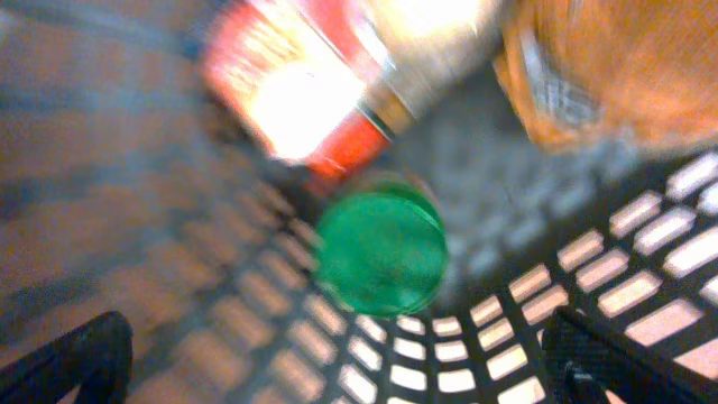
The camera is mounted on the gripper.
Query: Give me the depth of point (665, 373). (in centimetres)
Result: Roughly 6 centimetres
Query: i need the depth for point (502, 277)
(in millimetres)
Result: Roughly 263 millimetres
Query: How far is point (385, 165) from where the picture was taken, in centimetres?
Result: Roughly 26 centimetres
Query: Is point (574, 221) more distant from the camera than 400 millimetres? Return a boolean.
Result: False
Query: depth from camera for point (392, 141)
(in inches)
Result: Roughly 10 inches
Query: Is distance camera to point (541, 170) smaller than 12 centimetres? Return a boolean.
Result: False
